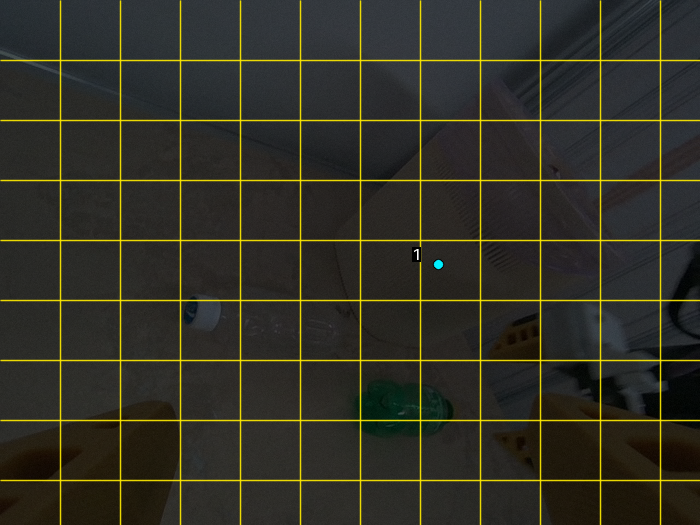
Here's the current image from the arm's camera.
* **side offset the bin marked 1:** Right: 0.102m.
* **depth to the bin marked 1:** 0.486m.
